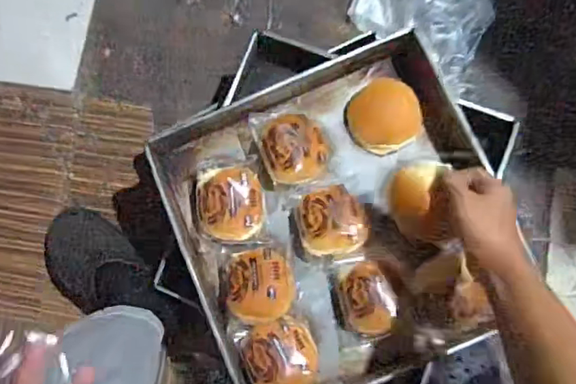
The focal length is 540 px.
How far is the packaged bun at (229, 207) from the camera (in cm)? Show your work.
Endpoints: (232, 164), (231, 242)
Real span ≈ 10.9 cm
Apparent span = √((232 - 231)² + (242 - 164)²) = 78 px
Distance = focal length · real span / apparent span = 540 · 10.9 / 78 = 75.5 cm
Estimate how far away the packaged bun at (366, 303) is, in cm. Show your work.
Endpoints: (366, 260), (366, 337)
Real span ≈ 10.2 cm
Apparent span = 337 - 260 = 77 px
Distance = focal length · real span / apparent span = 540 · 10.2 / 77 = 71.5 cm
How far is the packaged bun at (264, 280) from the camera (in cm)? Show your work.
Endpoints: (259, 247), (259, 322)
Real span ≈ 10.2 cm
Apparent span = 322 - 247 = 75 px
Distance = focal length · real span / apparent span = 540 · 10.2 / 75 = 73.4 cm
